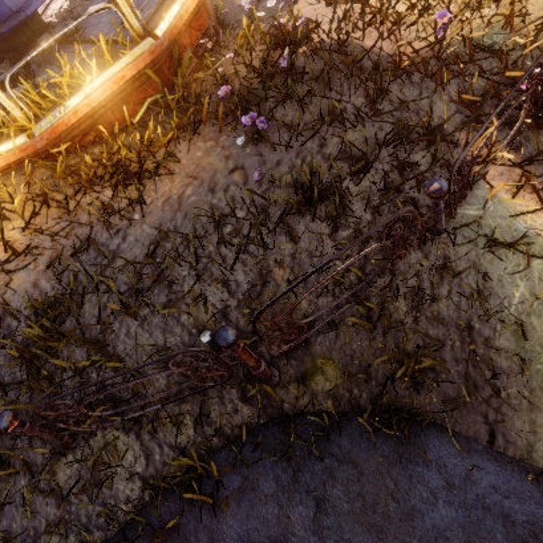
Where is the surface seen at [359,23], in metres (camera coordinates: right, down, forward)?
(1.18, -3.35, 5.37)

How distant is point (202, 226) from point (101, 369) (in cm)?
171

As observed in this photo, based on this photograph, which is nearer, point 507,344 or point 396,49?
point 507,344

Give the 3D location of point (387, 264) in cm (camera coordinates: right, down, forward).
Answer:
(99, -8, 374)

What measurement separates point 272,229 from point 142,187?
2.12 metres

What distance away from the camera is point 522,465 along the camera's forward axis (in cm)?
353

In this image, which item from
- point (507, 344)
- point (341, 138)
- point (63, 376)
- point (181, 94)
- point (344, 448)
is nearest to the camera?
point (507, 344)

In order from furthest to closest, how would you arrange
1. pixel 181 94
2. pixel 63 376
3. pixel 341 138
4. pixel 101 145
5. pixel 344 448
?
pixel 181 94
pixel 101 145
pixel 341 138
pixel 63 376
pixel 344 448

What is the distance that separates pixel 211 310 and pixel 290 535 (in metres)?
1.96

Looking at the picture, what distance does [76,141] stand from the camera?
575 cm

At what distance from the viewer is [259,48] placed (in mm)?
6312

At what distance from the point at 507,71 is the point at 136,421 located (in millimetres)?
5317

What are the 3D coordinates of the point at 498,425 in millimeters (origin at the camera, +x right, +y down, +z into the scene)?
(1779, 1177, 3603)

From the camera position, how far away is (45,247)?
15.7ft

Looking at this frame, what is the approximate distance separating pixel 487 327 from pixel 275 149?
2848 millimetres

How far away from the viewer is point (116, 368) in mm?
4216

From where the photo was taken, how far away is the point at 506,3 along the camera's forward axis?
190 inches

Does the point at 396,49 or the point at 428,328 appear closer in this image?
the point at 428,328

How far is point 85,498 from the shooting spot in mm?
4259

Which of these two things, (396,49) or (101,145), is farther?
(101,145)

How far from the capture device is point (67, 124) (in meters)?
5.13

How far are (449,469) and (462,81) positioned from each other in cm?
388

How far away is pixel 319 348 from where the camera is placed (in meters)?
4.07
